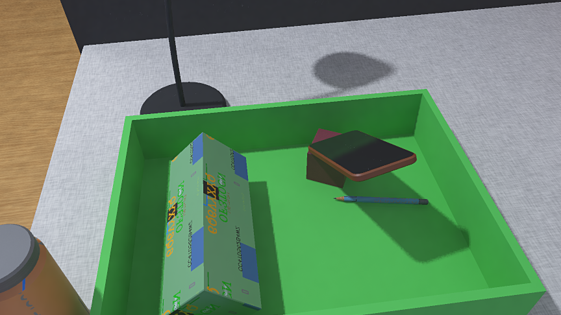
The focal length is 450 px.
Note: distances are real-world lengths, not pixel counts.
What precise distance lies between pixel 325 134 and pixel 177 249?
24.2 centimetres

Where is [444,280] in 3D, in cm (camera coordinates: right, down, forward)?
(17.7, 13.4, 48.7)

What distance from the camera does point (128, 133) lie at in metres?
0.555

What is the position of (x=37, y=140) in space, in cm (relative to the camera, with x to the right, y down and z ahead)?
(-101.8, -6.9, 189.1)

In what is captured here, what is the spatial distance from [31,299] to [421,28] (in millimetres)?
779

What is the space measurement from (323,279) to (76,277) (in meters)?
0.273

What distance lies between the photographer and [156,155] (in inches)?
24.46

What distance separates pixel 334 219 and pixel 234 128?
0.180m

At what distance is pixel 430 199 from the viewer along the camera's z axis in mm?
566

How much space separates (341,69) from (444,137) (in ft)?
0.899

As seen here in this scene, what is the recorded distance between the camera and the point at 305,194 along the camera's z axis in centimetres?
57.5

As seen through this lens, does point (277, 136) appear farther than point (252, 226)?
Yes

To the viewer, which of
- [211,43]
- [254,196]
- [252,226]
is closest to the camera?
[252,226]

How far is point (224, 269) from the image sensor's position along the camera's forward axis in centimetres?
41.7

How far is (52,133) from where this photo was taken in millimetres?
1921

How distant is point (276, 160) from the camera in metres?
0.619

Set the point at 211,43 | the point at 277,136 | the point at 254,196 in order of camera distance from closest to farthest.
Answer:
the point at 254,196
the point at 277,136
the point at 211,43

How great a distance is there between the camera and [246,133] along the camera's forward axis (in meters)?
0.613

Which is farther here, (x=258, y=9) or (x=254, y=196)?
(x=258, y=9)

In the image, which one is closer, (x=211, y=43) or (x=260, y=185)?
(x=260, y=185)

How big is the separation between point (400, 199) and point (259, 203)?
0.577 feet

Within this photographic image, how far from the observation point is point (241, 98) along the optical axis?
2.365 ft

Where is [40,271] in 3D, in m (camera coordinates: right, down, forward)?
(-0.191, 0.091, 0.359)
